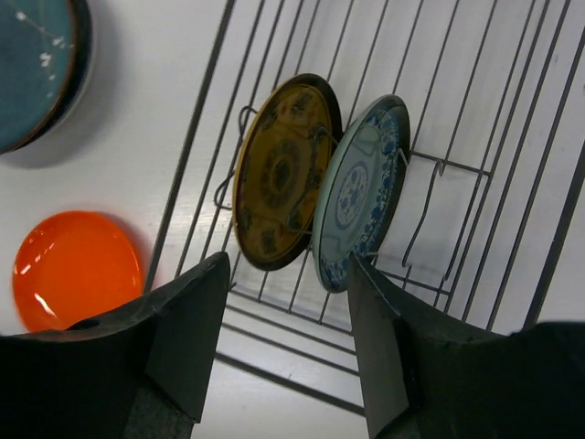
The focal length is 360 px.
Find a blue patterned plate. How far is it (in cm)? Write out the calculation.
Pixel: (364, 176)
Opposite edges: (331, 291), (388, 95)
Span in pixels = √((388 - 331)² + (291 - 95)²) = 204 px
Actual span ≈ 14.2 cm
Distance from the camera = focal length × actual span / span in pixels = 360 × 14.2 / 204 = 25.1 cm
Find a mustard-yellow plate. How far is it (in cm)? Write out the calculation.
Pixel: (283, 162)
Opposite edges: (254, 265), (311, 74)
Span in pixels = √((311 - 254)² + (265 - 74)²) = 199 px
Actual span ≈ 14.2 cm
Distance from the camera = focal length × actual span / span in pixels = 360 × 14.2 / 199 = 25.7 cm
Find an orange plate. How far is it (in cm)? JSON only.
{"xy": [78, 270], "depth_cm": 37.5}
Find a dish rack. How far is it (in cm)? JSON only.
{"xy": [486, 73], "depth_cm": 32.2}
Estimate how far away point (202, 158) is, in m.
0.362
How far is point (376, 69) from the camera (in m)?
0.336
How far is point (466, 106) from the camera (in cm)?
32.4
